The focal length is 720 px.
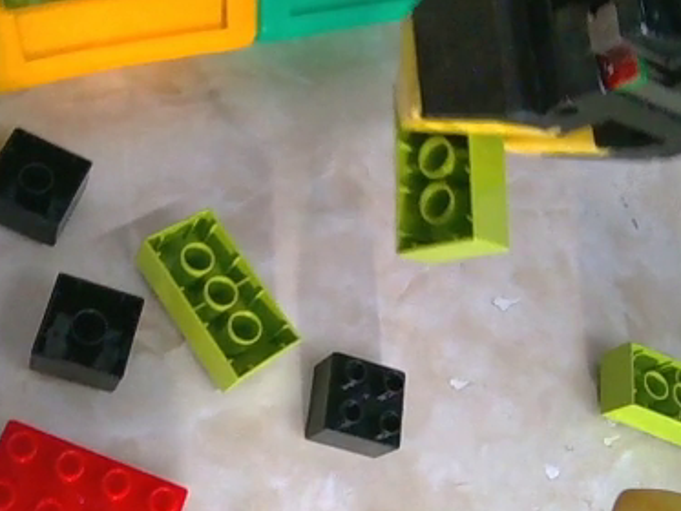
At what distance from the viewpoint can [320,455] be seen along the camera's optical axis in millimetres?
280

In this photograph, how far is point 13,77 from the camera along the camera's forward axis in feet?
0.83

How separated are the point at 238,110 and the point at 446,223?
0.458 ft

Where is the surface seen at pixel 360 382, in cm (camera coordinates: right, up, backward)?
(0.7, -4.8, -27.8)

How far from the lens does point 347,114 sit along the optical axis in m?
0.36

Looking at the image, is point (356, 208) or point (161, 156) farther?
point (356, 208)

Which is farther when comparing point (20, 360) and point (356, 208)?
point (356, 208)

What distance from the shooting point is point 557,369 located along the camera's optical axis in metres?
0.35

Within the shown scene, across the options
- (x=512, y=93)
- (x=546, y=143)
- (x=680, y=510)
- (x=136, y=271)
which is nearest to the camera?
(x=680, y=510)

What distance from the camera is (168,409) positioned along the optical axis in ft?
0.86

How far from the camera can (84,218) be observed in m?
0.28

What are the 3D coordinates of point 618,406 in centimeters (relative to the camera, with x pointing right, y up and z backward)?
(12.2, -6.7, -33.6)

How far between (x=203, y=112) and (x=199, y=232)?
2.85 inches

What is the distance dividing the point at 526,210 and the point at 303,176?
12.5cm

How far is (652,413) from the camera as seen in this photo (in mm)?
335

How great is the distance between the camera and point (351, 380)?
0.27 m

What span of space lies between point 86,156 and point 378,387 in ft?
0.50

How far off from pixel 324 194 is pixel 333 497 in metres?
0.14

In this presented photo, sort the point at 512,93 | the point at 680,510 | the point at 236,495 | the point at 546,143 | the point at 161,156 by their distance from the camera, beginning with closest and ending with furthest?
the point at 680,510 → the point at 512,93 → the point at 546,143 → the point at 236,495 → the point at 161,156

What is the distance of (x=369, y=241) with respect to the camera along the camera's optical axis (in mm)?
336

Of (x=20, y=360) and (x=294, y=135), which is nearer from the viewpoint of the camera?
(x=20, y=360)

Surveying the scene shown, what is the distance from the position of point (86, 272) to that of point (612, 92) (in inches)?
7.56

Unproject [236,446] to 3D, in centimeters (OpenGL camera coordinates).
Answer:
(-3.9, -7.2, -26.7)
